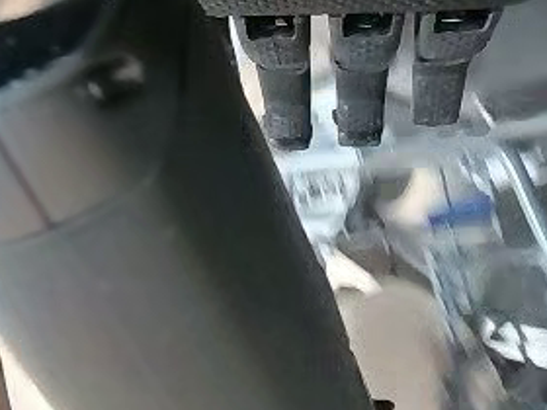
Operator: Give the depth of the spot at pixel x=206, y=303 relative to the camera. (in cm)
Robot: Looks like 6.3 cm.
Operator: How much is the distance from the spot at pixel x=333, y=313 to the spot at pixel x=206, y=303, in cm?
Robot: 2.7 cm
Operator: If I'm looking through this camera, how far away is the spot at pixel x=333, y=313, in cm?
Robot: 8.4 cm, roughly.
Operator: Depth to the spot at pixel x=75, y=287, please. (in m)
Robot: The camera is 0.058 m from the spot at pixel x=75, y=287.
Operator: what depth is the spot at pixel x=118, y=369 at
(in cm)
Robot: It's about 6.5 cm away.
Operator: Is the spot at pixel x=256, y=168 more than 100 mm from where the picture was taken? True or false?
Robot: false
